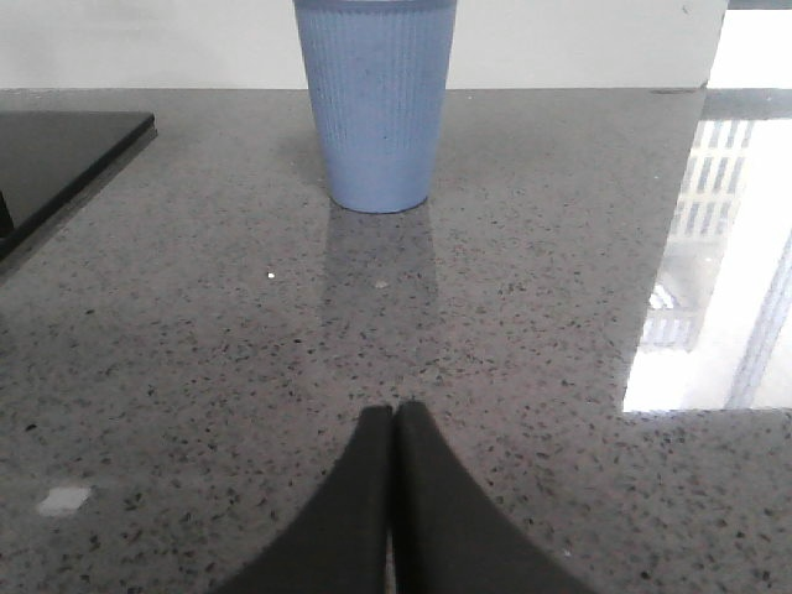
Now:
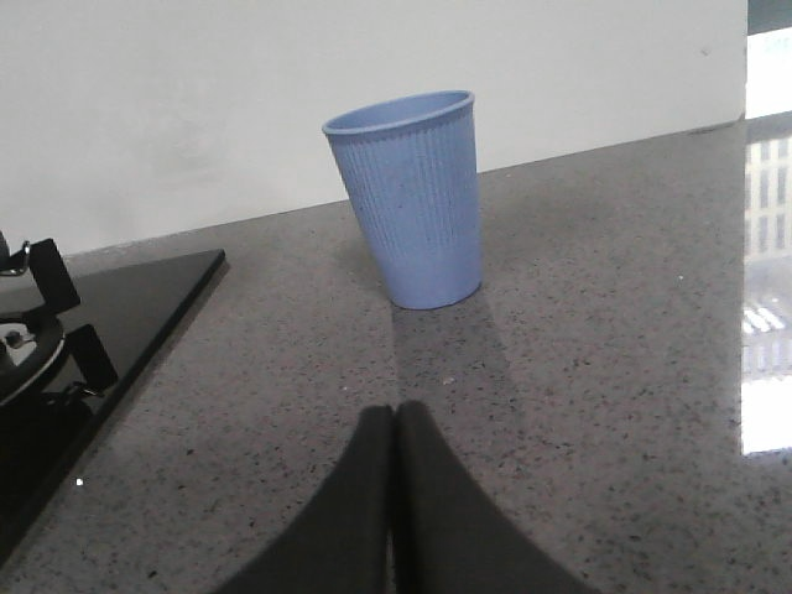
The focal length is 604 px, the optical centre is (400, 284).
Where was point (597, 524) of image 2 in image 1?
[508, 437]
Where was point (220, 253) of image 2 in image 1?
[149, 117]
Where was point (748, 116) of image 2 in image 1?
[709, 86]
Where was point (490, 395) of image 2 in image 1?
[421, 304]
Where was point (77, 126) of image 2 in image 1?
out of view
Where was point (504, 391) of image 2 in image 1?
[436, 303]
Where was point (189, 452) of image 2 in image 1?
[89, 312]
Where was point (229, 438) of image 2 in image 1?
[136, 305]
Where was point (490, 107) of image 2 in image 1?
[465, 20]
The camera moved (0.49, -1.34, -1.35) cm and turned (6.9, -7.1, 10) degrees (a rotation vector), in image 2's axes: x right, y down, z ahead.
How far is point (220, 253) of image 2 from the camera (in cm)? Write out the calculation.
Same point in image 1: (149, 117)
Lens distortion: small
With the camera's turn undone = (149, 117) rotated by (-6.9, 7.1, -10) degrees = (220, 235)
Disparity in y = 235 − 253 = -18 px
Pixels from centre = 235 − 284 = -49 px
Depth = (focal length × move down − pixels from centre × move ahead) ÷ disparity = (604 × (-1.34) − (-49) × (-1.35)) ÷ (-18) = (-809.36 − 66.15) ÷ (-18) = -875.51 ÷ (-18) = 48.6 cm
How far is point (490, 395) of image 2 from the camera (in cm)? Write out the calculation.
Same point in image 1: (421, 304)
Lens distortion: small
With the camera's turn undone = (421, 304) rotated by (-6.9, 7.1, -10) degrees = (507, 367)
Disparity in y = 367 − 395 = -28 px
Pixels from centre = 367 − 284 = 83 px
Depth = (focal length × move down − pixels from centre × move ahead) ÷ disparity = (604 × (-1.34) − 83 × (-1.35)) ÷ (-28) = (-809.36 − (-112.05)) ÷ (-28) = -697.31 ÷ (-28) = 24.9 cm
